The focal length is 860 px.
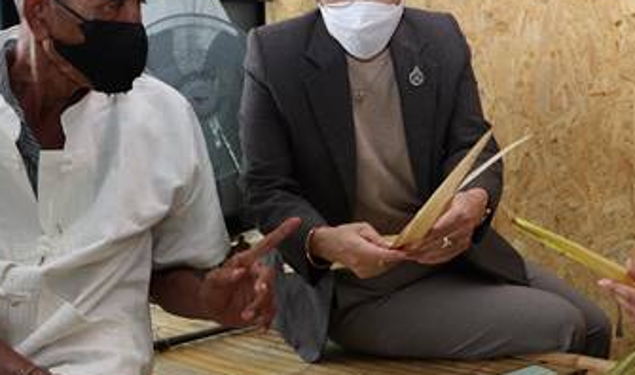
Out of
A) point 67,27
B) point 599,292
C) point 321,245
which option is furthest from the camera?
point 599,292

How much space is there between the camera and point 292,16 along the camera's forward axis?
2.13 meters

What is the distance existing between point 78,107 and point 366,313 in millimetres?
861

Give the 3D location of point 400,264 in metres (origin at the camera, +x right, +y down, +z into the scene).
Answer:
(0.20, 0.18, 2.06)

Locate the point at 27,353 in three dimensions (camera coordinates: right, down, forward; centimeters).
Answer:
(-47, 27, 147)

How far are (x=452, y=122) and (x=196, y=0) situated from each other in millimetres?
751

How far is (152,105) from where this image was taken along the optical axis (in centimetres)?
161

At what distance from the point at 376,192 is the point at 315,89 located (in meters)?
0.28

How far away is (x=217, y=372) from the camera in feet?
6.76

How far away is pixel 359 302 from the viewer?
2.06 m

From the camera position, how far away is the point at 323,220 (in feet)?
6.42

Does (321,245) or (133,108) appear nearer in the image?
(133,108)

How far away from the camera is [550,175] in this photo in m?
2.31

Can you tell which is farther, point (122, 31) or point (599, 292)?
point (599, 292)

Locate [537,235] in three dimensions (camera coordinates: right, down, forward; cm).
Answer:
(41, 9, 156)

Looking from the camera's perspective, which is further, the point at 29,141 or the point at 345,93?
the point at 345,93

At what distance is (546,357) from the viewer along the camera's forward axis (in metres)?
1.97

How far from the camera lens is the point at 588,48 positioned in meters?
2.20

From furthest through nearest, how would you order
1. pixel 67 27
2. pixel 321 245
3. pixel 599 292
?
pixel 599 292 > pixel 321 245 > pixel 67 27

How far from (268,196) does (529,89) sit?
0.81 meters

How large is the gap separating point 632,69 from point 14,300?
1.57 meters

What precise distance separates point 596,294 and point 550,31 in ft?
2.38

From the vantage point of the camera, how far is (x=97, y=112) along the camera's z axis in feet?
5.09
